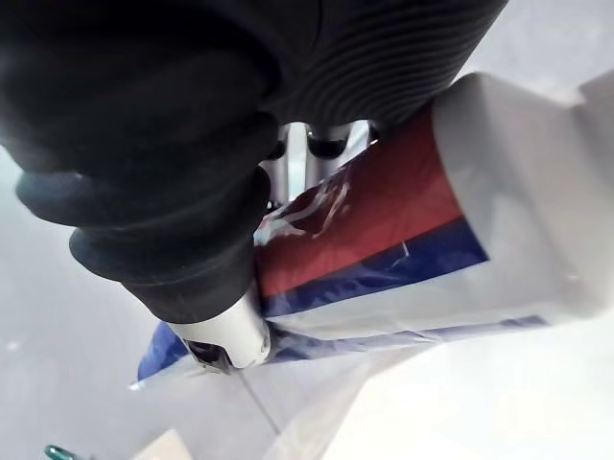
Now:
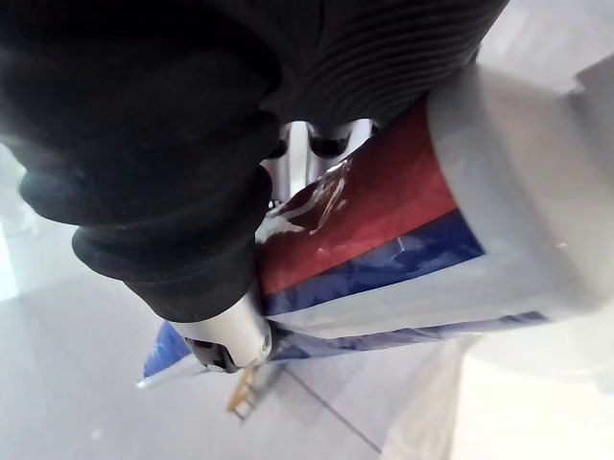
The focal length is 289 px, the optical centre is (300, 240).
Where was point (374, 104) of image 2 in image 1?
on the gripper
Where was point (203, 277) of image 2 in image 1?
on the gripper
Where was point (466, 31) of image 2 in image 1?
on the gripper
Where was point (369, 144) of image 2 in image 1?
on the gripper
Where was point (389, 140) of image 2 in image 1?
on the gripper
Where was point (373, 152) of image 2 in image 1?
on the gripper
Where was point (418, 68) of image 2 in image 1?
on the gripper
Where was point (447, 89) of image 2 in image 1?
on the gripper
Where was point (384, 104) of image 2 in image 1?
on the gripper
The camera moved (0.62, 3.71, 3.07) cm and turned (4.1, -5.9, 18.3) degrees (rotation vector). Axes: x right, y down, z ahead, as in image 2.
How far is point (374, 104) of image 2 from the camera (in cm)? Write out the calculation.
Same point in image 1: it moves with the camera, so can't triangulate
Estimated depth ~ 7.3 cm
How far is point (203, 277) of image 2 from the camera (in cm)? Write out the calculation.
Same point in image 1: it moves with the camera, so can't triangulate
Estimated depth ~ 7.1 cm
